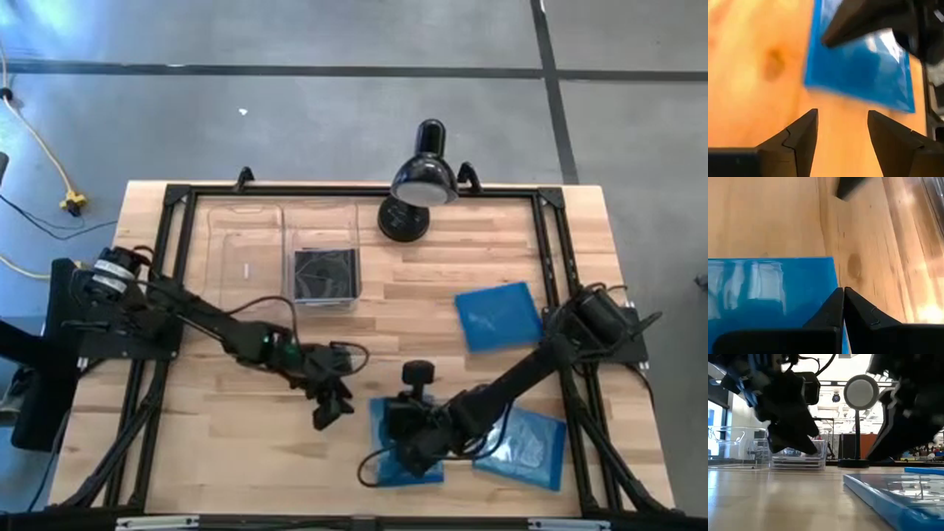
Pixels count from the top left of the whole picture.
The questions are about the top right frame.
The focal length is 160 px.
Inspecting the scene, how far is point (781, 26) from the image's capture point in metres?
0.163

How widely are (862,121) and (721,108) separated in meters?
0.137

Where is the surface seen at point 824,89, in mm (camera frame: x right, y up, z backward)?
(-1, -1, -167)

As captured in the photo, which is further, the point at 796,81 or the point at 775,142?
the point at 796,81

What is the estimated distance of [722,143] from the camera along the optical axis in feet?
0.364

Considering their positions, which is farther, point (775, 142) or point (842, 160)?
point (842, 160)

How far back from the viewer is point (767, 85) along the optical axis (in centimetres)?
13.9

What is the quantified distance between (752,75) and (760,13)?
0.065 m

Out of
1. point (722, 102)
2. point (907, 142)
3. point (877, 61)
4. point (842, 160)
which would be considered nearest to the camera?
point (907, 142)

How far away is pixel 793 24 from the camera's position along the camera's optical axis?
0.564 ft

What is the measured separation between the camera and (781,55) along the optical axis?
0.154 m

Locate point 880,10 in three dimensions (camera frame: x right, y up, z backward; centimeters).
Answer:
(4.4, 6.3, -12.7)

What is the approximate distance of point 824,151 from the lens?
0.484 feet

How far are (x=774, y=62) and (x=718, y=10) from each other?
0.061 m

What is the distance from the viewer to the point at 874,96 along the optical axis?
0.665 ft

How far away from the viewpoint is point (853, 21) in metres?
0.129

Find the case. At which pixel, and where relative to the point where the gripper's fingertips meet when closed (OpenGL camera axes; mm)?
(850, 71), offset (16, 41, -83)
